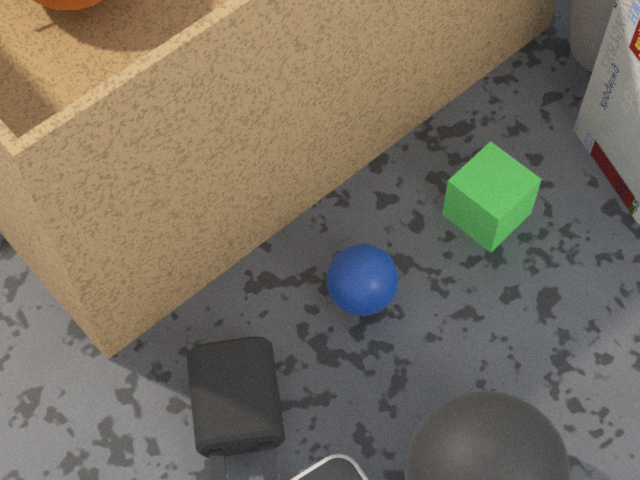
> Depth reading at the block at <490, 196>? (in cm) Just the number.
51.1
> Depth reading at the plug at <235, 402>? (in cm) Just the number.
47.2
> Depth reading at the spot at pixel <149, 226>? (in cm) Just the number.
45.1
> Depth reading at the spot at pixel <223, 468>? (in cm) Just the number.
46.7
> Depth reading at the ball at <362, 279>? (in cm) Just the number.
49.0
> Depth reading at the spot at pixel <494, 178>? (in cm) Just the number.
51.6
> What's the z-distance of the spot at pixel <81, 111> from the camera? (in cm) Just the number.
36.8
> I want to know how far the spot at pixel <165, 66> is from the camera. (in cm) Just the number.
38.3
